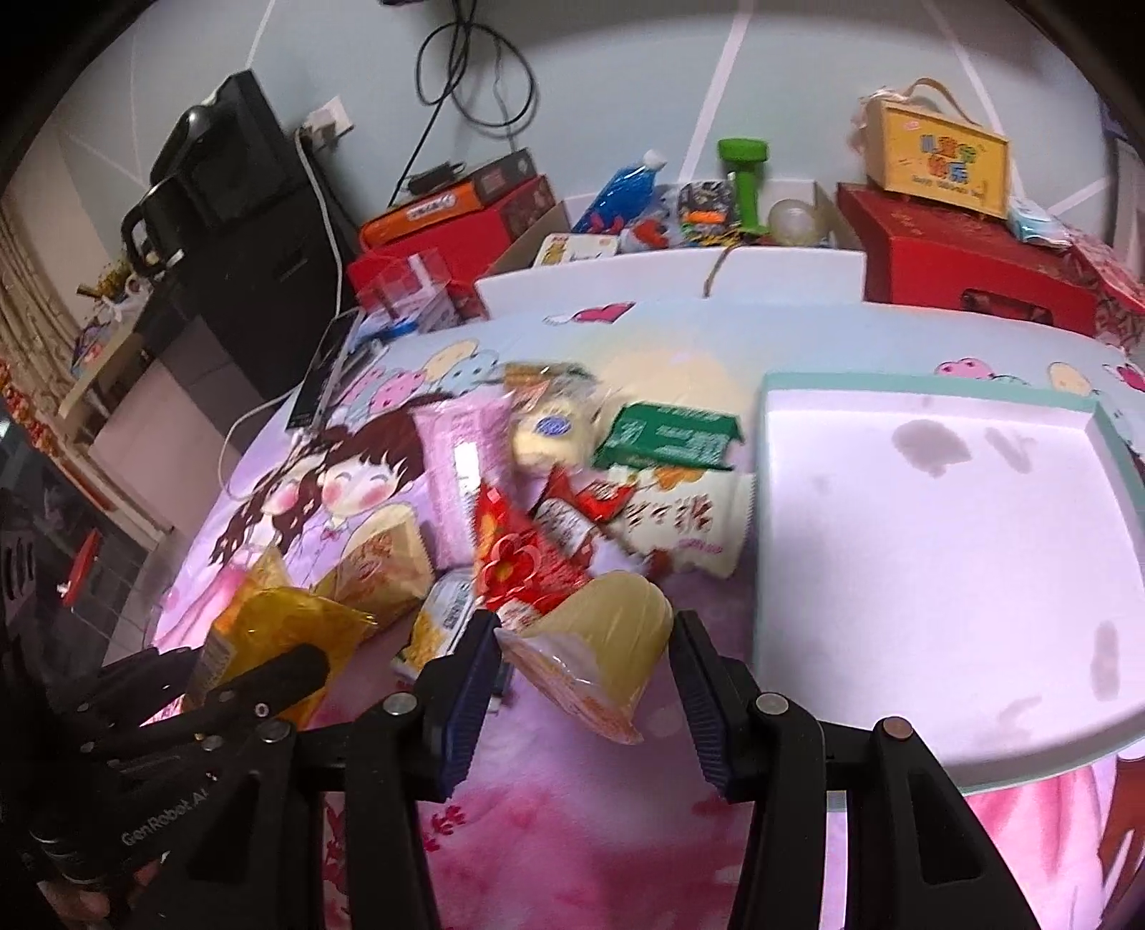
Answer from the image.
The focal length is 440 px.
Question: Which one is more in the foreground, the tray or the pale yellow jelly cup?
Answer: the pale yellow jelly cup

Question: Please estimate the real-world length of the green packet, taking its longest visible dimension.
Answer: 78 millimeters

Question: I'm trying to tell which is farther from the camera, the green dumbbell or the white bag.
Answer: the green dumbbell

Question: Quick one: depth of the green packet?
Answer: 241 millimeters

